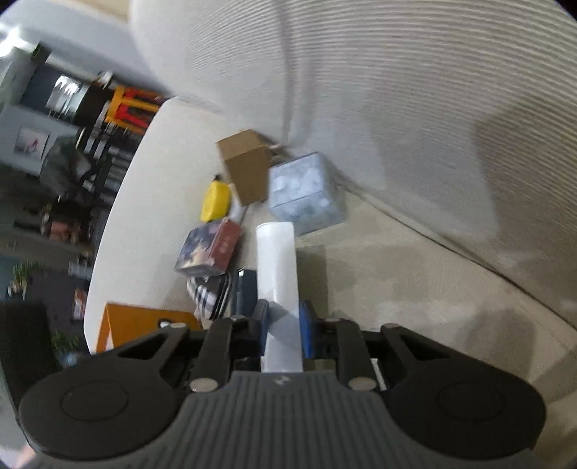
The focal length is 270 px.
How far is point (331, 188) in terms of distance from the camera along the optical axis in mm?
207

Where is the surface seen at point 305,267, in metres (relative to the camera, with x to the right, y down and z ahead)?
(0.018, 0.020, 0.238)

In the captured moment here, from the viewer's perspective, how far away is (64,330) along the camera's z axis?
2.060 m

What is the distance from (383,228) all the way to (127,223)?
382 mm

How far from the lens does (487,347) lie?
0.442 feet

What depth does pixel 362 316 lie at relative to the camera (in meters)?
0.198

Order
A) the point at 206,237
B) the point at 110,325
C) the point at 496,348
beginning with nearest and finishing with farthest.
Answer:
the point at 496,348, the point at 110,325, the point at 206,237

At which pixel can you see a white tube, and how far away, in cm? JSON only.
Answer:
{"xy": [277, 263], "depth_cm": 13.8}

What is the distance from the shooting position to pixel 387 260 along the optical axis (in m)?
0.196

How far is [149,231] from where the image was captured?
1.168 ft

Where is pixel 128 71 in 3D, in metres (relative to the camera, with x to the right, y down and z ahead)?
(-1.022, -1.129, 1.260)

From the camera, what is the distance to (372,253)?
203 mm

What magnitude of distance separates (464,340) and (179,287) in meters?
0.338

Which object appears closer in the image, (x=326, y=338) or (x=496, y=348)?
(x=326, y=338)

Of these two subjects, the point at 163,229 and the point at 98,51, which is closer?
the point at 163,229

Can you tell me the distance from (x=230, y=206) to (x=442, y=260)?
22.8cm

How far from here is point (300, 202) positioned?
0.204 m

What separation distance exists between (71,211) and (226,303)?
562.0cm
